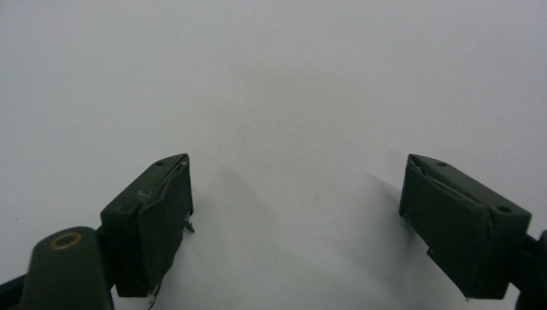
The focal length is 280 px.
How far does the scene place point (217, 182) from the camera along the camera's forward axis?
0.115 m

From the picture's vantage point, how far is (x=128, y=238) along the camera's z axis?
0.061 meters

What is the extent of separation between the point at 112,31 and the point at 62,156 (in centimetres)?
8.0

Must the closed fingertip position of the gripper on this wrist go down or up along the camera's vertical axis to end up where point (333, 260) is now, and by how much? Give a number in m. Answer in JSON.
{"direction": "down", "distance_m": 0.032}

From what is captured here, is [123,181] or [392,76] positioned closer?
[123,181]

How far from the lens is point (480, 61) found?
157mm

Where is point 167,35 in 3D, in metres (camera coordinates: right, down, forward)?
(-0.059, -0.066, 0.155)

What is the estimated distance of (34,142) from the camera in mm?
124

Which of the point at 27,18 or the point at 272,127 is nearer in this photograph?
the point at 272,127

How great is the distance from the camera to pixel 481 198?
6.3cm

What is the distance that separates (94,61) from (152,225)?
122 mm

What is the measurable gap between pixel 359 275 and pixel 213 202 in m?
0.060

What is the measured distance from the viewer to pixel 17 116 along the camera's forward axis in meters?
0.130

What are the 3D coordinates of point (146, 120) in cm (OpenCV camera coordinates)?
(-5.8, -1.6, 12.8)

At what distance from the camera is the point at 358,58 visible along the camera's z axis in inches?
5.99

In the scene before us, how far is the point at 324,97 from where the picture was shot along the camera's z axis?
136 mm

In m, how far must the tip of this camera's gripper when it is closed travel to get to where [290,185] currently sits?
0.007

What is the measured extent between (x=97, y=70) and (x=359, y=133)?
13.4 cm

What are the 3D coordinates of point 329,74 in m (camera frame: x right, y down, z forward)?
(0.029, -0.041, 0.143)

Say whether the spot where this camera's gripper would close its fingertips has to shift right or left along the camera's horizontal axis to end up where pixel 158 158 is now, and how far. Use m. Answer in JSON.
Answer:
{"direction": "left", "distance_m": 0.058}

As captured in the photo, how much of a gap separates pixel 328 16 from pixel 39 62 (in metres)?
0.160

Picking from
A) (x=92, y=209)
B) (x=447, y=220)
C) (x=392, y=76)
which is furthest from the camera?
(x=392, y=76)

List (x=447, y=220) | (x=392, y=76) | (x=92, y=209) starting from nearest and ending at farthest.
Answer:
(x=447, y=220)
(x=92, y=209)
(x=392, y=76)

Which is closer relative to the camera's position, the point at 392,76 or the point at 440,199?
the point at 440,199

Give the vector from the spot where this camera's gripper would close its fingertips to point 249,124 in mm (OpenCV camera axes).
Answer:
(-19, -20, 14)

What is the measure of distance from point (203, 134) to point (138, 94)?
0.041m

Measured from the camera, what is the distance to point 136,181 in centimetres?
7.4
